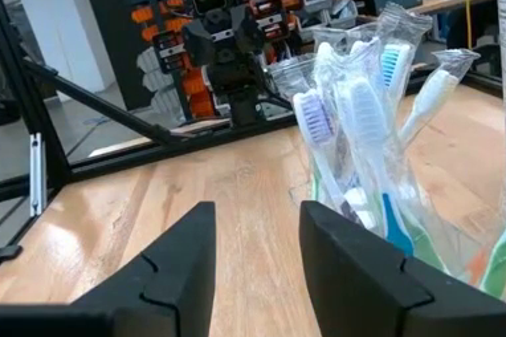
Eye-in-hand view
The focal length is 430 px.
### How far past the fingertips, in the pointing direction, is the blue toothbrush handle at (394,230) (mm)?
about 77 millimetres

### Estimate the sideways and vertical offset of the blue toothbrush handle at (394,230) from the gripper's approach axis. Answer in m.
right: 0.073 metres, then down: 0.052 metres

